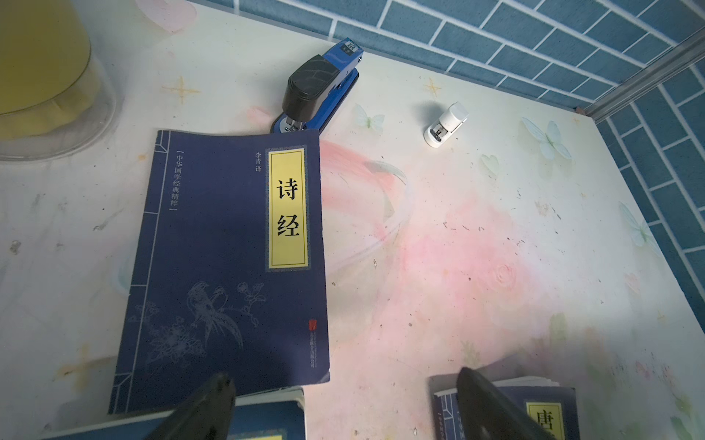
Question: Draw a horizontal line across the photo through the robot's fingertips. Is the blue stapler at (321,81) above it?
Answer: Yes.

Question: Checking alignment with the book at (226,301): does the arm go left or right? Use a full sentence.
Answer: In this image, the book at (226,301) sits on the gripper's left.

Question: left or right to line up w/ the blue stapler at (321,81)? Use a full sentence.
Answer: With the gripper as reference, the blue stapler at (321,81) sits to the left.

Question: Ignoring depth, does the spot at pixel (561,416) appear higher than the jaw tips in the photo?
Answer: No.

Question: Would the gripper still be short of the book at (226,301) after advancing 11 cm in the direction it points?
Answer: no

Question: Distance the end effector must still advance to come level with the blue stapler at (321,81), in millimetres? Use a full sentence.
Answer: For the fingertips to be even with the blue stapler at (321,81), the arm must advance 176 mm.

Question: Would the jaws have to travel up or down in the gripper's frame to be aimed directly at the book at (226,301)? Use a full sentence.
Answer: To aim directly at the book at (226,301), the end effector must shift, in its own frame, down.

